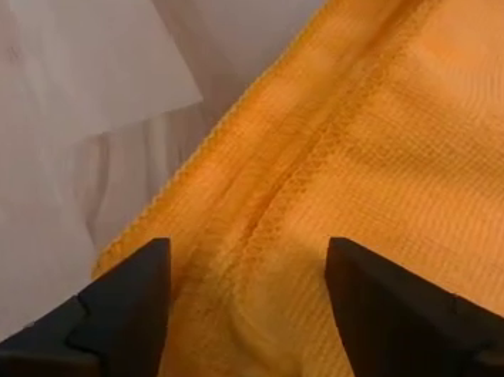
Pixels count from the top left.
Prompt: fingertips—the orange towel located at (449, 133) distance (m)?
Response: 0.060 metres.

